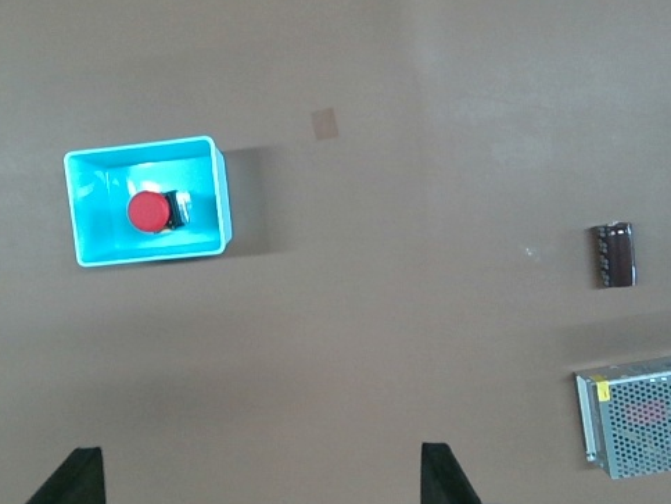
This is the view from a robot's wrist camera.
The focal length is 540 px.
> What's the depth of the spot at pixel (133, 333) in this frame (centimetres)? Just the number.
56.9
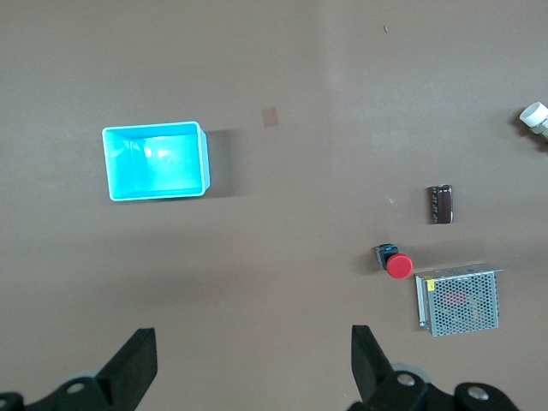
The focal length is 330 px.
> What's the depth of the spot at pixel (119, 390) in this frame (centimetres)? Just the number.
11.5
